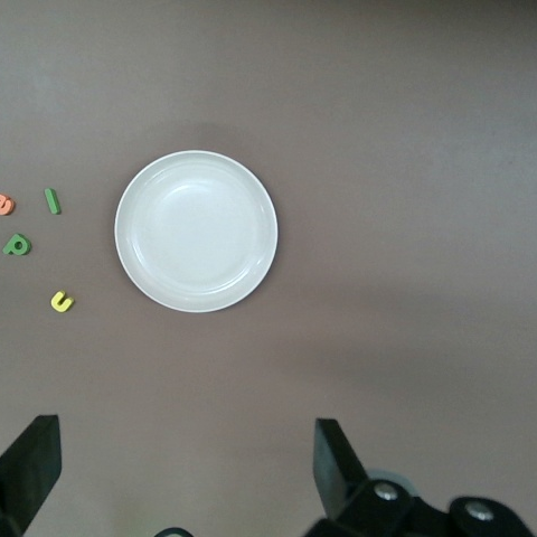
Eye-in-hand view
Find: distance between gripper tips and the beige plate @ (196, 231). 39.9 cm
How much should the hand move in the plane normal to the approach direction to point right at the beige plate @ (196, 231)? left by 1.5 cm and up by 6.4 cm
